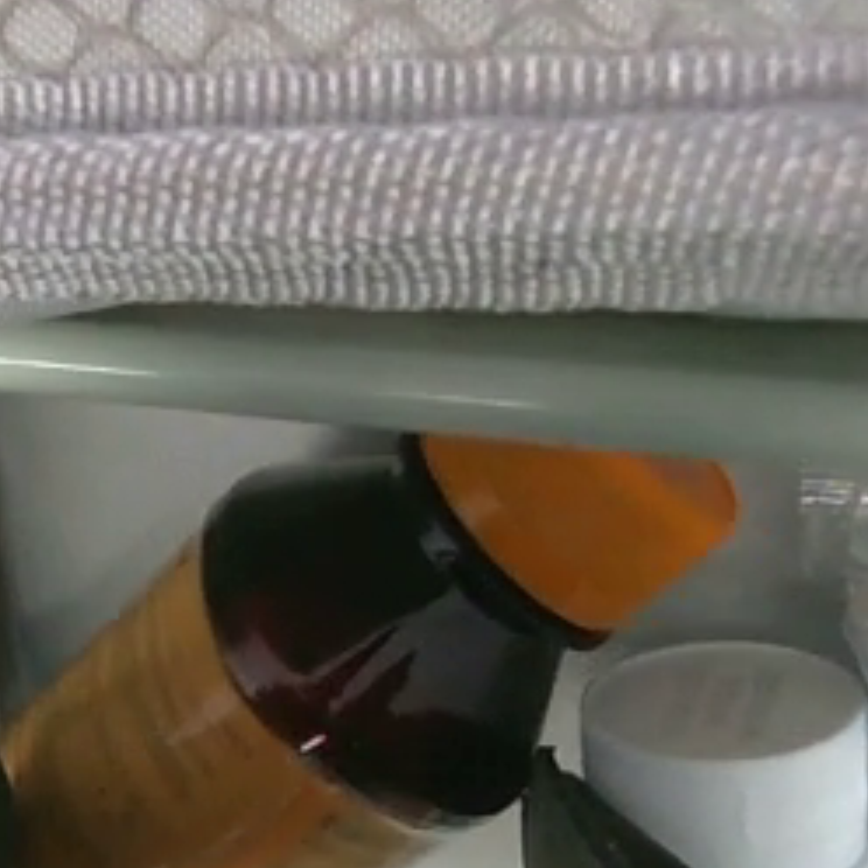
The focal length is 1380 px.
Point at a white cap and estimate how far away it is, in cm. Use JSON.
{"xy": [722, 743], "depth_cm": 12.5}
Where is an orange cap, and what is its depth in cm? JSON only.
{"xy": [589, 530], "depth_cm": 11.5}
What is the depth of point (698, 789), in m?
0.12
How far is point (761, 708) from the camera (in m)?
0.13
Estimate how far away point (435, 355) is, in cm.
8.1
